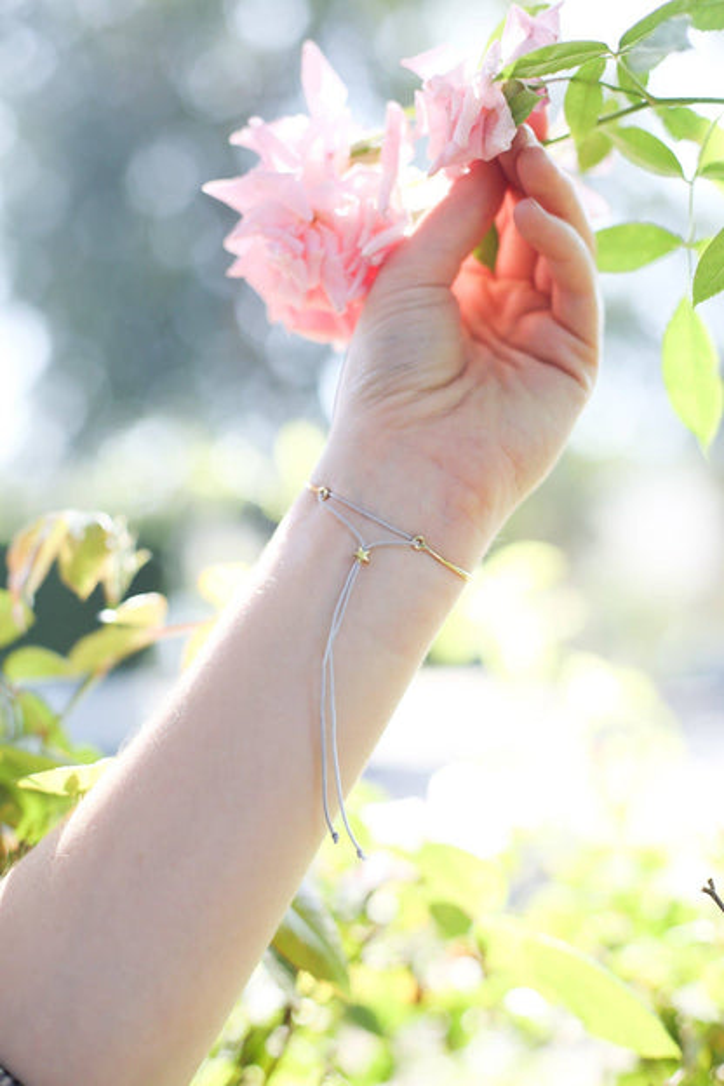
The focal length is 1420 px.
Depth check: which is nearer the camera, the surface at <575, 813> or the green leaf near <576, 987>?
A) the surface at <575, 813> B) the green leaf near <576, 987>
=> B
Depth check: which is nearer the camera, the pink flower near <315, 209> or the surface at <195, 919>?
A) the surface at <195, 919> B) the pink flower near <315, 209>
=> A
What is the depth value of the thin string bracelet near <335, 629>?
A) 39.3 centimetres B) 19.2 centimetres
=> A
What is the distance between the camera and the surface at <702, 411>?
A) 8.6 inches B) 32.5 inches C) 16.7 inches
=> C
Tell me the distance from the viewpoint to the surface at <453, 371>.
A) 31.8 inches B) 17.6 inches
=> B
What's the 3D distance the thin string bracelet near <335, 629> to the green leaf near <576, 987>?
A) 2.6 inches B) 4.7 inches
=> B
